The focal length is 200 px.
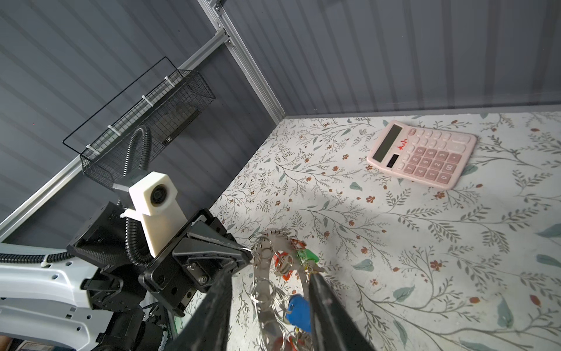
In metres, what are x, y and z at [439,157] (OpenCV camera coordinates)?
(0.304, -0.023, 0.353)

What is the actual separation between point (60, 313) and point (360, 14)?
0.793 metres

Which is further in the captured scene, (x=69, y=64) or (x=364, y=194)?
(x=69, y=64)

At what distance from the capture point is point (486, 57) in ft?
1.149

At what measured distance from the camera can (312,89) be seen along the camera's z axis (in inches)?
26.99

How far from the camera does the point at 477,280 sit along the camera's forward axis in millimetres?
248

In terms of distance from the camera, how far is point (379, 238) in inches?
13.50

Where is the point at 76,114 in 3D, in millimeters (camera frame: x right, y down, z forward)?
(-532, -146, 540)

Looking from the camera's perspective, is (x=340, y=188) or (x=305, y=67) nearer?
(x=340, y=188)

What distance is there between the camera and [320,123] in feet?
2.203

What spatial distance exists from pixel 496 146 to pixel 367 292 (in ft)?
1.034

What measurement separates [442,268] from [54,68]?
90.8 cm

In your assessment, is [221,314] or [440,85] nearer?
[221,314]

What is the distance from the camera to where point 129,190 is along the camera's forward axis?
0.593 ft

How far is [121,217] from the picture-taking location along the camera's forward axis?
243 mm

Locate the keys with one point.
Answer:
(299, 310)

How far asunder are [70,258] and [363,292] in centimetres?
43.9

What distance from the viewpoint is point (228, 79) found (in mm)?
769
